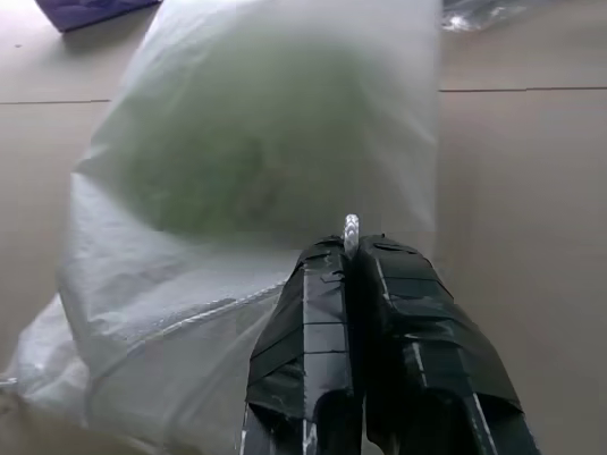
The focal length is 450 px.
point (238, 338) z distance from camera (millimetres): 113
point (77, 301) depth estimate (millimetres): 130
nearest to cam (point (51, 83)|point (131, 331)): point (131, 331)
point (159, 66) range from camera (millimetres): 171
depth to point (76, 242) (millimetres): 148
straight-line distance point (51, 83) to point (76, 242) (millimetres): 316
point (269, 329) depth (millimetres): 69
